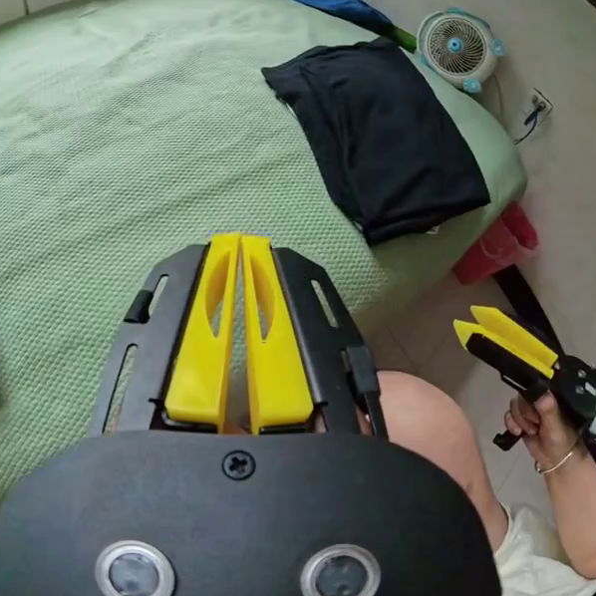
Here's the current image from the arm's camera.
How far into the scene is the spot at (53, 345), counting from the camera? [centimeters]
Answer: Its depth is about 21.4 centimeters.
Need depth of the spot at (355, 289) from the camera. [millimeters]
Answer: Estimated at 339 millimeters.
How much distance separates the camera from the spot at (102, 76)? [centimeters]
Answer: It's about 33.9 centimeters away.
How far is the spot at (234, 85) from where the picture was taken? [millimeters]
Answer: Its depth is about 407 millimeters.
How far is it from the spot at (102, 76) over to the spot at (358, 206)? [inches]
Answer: Roughly 21.4 inches in a straight line.
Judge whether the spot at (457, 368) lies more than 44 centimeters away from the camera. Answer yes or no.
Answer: Yes.
